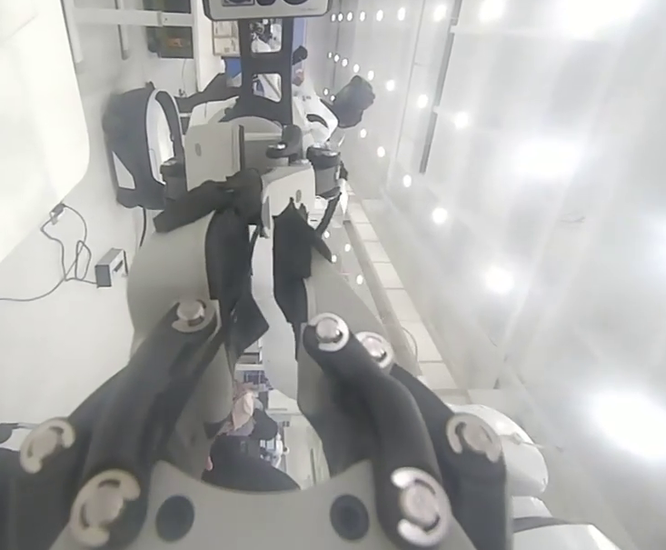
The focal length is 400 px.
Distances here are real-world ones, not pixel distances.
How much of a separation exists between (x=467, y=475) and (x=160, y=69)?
12.455ft

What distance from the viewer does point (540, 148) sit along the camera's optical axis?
521.9cm

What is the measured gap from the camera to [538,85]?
5.12 meters

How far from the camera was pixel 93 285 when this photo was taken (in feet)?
6.59

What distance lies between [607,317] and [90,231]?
201.15 inches

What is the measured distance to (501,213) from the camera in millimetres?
5798

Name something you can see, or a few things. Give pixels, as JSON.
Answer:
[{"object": "zip tie", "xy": [208, 201]}]

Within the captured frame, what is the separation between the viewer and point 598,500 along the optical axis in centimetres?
522.4

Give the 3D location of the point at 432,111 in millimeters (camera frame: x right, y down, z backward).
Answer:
(1571, -2723, -6664)

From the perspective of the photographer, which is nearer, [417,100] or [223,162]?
[223,162]

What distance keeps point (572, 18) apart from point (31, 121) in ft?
19.43

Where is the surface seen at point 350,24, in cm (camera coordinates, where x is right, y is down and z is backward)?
(25.8, -426.8, -650.4)

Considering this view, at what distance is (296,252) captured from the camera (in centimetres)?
12.0

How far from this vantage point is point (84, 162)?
1.585 feet

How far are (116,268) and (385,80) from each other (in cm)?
617.5

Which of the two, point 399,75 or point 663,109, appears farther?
point 399,75

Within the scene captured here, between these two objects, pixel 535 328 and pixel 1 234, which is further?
pixel 535 328

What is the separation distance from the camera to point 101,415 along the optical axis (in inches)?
2.84
